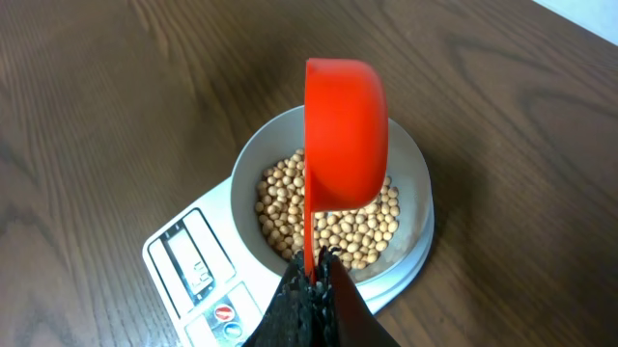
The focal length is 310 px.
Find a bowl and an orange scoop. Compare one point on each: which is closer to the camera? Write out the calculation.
Bowl: at (273, 144), depth ≈ 22.2 cm
Orange scoop: at (346, 117), depth ≈ 10.3 cm
Comparison: 10.3 < 22.2
Answer: orange scoop
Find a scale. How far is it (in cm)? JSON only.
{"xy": [215, 284], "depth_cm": 23.5}
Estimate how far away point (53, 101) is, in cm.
36.5
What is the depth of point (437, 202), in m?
0.26
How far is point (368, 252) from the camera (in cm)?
20.2
